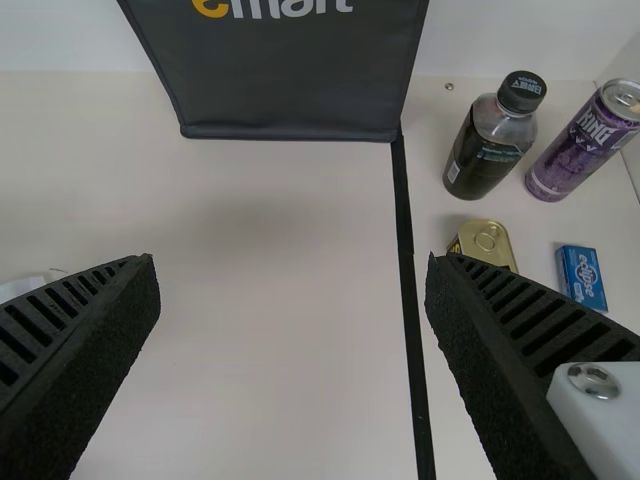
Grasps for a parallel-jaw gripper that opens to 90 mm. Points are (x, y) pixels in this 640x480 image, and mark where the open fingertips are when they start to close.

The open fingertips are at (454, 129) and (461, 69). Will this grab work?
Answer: No

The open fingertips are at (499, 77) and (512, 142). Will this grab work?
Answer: Yes

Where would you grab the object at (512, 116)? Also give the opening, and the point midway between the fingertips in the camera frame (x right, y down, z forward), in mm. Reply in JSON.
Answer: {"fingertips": [[475, 96], [541, 129]], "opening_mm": 73, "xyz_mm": [189, -128, 395]}

